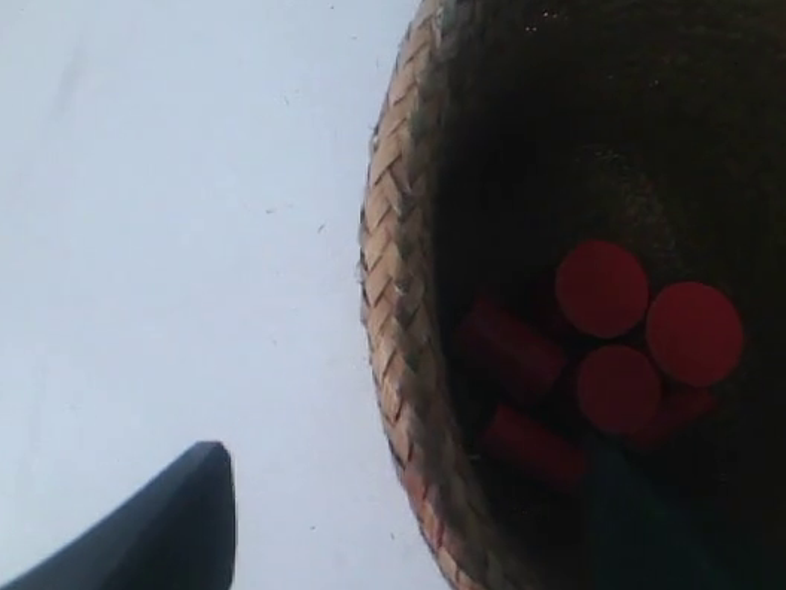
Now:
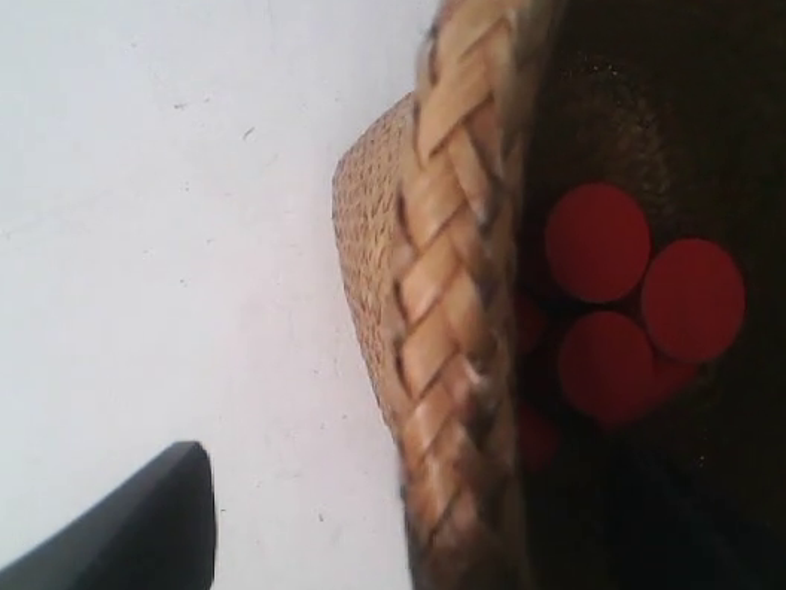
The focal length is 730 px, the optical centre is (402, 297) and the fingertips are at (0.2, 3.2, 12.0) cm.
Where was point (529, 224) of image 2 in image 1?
[542, 276]
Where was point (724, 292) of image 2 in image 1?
[720, 323]
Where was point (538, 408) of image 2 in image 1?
[565, 437]
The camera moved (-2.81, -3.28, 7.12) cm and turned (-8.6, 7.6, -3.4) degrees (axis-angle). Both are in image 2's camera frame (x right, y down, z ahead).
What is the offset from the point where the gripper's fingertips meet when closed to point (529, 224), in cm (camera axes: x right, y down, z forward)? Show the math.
Same point in image 1: (542, 276)
Lens distortion: small
Without the rotation = (542, 276) rotated by (8.6, -7.6, 3.4) degrees = (449, 172)
Parallax in x = 449 − 529 = -80 px
Pixels from centre = 449 − 402 = 47 px
Depth = (focal length × move right − pixels from centre × move ahead) ÷ parallax = (730 × (-2.81) − 47 × 7.12) ÷ (-80) = (-2051.3 − 334.64) ÷ (-80) = -2385.94 ÷ (-80) = 29.8 cm
Right of the camera = (x − centre x) × depth ÷ focal length = (529 − 402) × 29.8 ÷ 730 = 5.2 cm
Down from the camera = (y − centre y) × depth ÷ focal length = (224 − 297) × 29.8 ÷ 730 = -3.0 cm
From the fingertips = (right, down, depth) − fingertips = (5.2, -3.0, 29.8) − (0.2, 3.2, 12.0) = (5.0, -6.2, 17.8) cm
Between the fingers? no
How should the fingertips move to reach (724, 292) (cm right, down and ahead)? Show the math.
Same point in image 1: (720, 323)
Lens distortion: small
Without the rotation = (720, 323) rotated by (8.6, -7.6, 3.4) degrees = (613, 230)
Parallax in x = 613 − 724 = -111 px
Pixels from centre = 613 − 402 = 211 px
Depth = (focal length × move right − pixels from centre × move ahead) ÷ parallax = (730 × (-2.81) − 211 × 7.12) ÷ (-111) = (-2051.3 − 1502.32) ÷ (-111) = -3553.62 ÷ (-111) = 32.0 cm
Right of the camera = (x − centre x) × depth ÷ focal length = (724 − 402) × 32.0 ÷ 730 = 14.1 cm
Down from the camera = (y − centre y) × depth ÷ focal length = (292 − 297) × 32.0 ÷ 730 = -0.2 cm
From the fingertips = (right, down, depth) − fingertips = (14.1, -0.2, 32.0) − (0.2, 3.2, 12.0) = (13.9, -3.4, 20.0) cm
Between the fingers? no
